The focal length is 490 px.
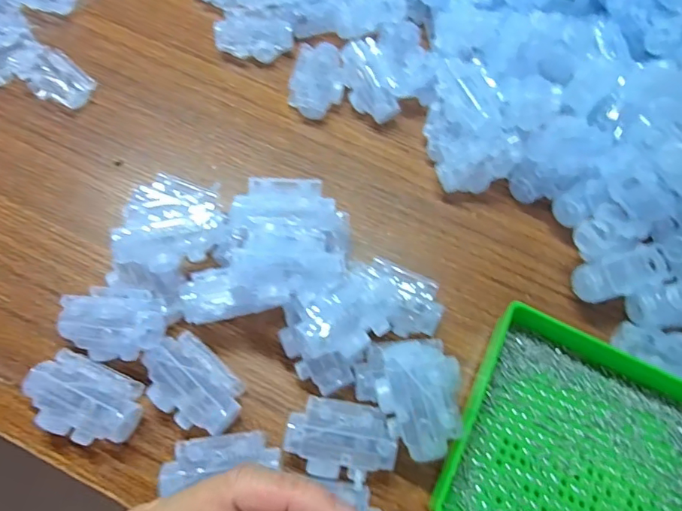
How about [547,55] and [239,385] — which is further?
[547,55]

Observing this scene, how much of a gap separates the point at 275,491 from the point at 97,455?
20.5 cm

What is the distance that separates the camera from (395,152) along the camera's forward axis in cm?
43.2

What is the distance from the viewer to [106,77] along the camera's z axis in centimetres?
45.2

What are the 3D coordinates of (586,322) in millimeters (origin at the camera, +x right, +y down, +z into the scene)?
(190, 52, 375)

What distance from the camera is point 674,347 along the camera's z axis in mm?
344

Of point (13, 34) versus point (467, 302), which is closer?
point (467, 302)

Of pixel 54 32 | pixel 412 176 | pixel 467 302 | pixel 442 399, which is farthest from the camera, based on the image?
pixel 54 32

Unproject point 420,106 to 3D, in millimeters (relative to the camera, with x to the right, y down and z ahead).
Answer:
(75, -139, 457)

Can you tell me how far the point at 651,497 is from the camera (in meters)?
0.308

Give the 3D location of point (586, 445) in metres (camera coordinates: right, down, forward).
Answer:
(0.163, 0.126, 0.322)

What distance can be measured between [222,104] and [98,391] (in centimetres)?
26.2

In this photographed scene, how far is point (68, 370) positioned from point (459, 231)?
29.7 cm

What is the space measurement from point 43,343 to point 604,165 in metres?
0.424

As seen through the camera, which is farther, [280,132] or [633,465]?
[280,132]

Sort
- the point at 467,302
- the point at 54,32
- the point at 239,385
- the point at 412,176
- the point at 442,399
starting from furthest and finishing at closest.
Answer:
1. the point at 54,32
2. the point at 412,176
3. the point at 467,302
4. the point at 239,385
5. the point at 442,399

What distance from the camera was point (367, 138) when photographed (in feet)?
1.443

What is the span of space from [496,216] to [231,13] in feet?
0.991

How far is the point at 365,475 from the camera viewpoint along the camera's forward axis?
312 millimetres

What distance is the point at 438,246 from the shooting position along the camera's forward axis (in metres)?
0.399

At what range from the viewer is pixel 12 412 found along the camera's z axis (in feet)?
1.087

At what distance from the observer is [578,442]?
32.3cm

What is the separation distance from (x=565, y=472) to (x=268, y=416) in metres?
0.199
